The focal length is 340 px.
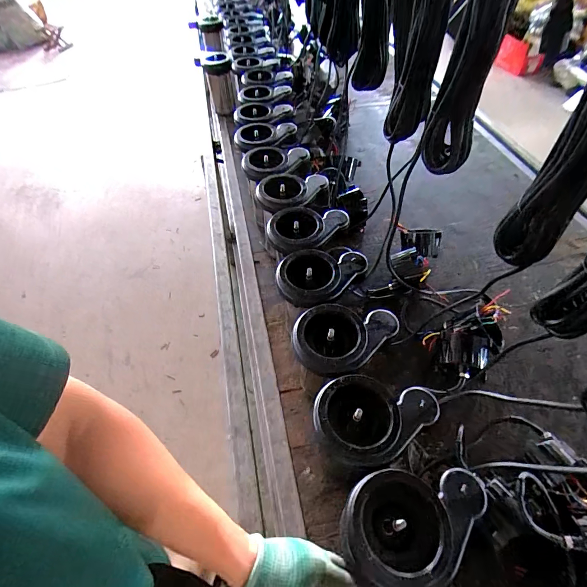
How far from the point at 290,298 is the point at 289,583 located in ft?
1.249

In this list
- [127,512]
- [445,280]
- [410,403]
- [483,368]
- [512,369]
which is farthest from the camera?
[445,280]

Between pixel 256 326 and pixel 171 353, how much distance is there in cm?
99.8

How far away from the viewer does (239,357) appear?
27.38 inches

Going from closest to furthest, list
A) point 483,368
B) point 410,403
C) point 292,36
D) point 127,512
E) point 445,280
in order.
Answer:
point 127,512 < point 410,403 < point 483,368 < point 445,280 < point 292,36

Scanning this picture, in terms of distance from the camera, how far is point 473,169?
4.119 feet

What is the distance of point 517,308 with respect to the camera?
766mm

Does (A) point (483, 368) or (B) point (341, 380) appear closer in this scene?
(B) point (341, 380)

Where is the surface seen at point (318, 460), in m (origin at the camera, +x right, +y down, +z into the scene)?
(0.043, 0.282, 0.582)

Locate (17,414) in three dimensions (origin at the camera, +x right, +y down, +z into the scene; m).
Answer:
(-0.214, 0.094, 0.267)

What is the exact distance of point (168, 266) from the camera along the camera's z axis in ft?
6.207

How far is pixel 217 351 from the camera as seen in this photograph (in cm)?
158.4

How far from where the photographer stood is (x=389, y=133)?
62.6 cm

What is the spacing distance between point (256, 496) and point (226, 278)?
48.6cm

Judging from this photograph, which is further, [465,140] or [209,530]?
[465,140]

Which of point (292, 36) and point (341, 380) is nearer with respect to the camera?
point (341, 380)

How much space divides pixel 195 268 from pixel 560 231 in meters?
1.684

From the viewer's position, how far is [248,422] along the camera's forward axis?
637mm

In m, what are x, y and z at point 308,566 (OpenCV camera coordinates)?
(0.017, 0.306, 0.385)

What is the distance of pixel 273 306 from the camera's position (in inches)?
30.57

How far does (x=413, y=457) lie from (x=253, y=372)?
32.4 centimetres

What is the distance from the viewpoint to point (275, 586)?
1.191 ft

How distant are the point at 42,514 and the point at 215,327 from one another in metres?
1.422
